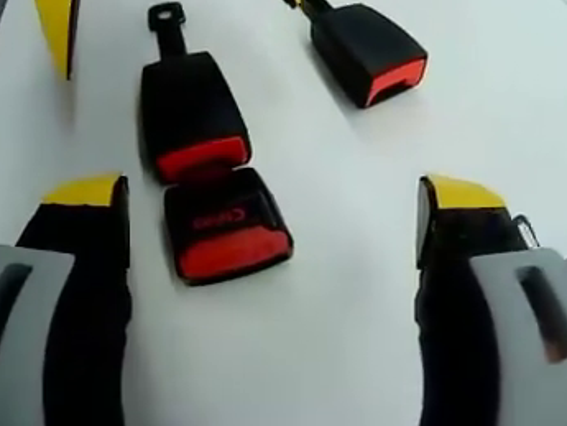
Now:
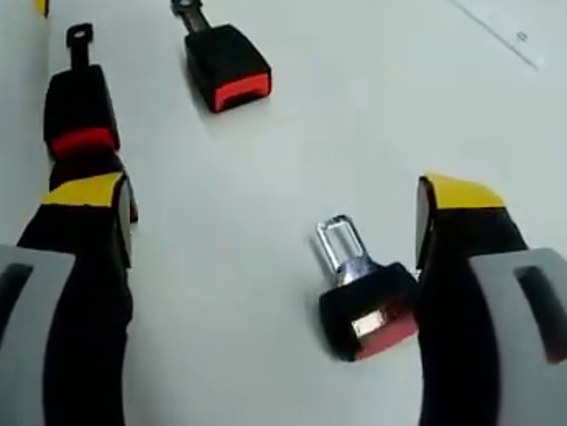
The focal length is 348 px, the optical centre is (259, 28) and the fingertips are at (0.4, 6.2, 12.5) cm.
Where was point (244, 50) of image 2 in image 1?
[390, 33]
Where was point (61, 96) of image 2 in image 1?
[162, 93]
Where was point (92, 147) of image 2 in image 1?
[227, 157]
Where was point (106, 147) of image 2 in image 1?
[240, 156]
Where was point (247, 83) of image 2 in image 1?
[401, 72]
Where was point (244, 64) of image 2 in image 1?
[395, 51]
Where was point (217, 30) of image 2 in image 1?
[348, 11]
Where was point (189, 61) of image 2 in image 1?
[321, 48]
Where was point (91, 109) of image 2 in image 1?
[213, 109]
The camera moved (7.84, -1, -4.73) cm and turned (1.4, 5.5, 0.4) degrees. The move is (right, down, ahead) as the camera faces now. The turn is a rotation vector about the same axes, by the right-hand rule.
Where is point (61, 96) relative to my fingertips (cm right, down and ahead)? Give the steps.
Same point in image 1: (162, 93)
Lens distortion: too large to triangulate
Estimated depth ≈ 22.8 cm
Right of the camera ≈ -14.9 cm
Down from the camera ≈ 5.1 cm
From the fingertips = (right, down, depth) − fingertips = (-14.9, 5.1, 22.8) − (0.4, 6.2, 12.5) = (-15.3, -1.1, 10.3) cm
If I closed now, would that point be between the fingertips? no
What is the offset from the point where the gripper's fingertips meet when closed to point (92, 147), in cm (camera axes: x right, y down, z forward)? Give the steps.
Same point in image 1: (227, 157)
Lens distortion: too large to triangulate
Estimated depth ≈ 20.1 cm
Right of the camera ≈ -11.0 cm
Down from the camera ≈ 7.9 cm
From the fingertips = (right, down, depth) − fingertips = (-11.0, 7.9, 20.1) − (0.4, 6.2, 12.5) = (-11.4, 1.7, 7.6) cm
If I closed now, would that point be between the fingertips? no
